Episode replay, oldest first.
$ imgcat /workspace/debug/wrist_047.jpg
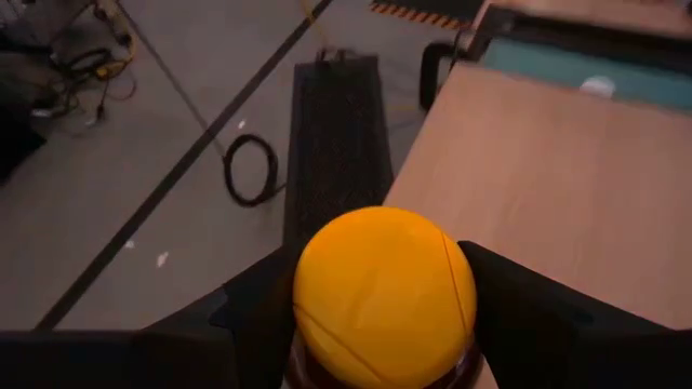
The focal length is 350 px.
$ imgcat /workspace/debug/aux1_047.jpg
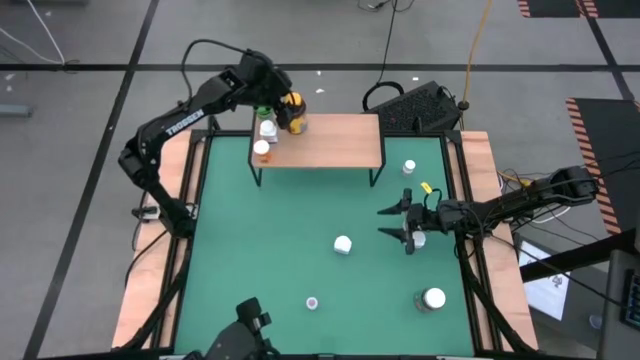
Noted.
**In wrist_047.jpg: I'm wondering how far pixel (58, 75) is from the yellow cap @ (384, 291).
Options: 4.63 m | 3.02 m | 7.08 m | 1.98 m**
3.02 m

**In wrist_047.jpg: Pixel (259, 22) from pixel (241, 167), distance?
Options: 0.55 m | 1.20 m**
1.20 m

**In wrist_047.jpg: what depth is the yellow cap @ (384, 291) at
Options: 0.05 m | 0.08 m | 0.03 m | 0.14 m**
0.08 m

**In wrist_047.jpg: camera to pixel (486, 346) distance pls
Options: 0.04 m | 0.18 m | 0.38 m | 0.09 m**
0.09 m

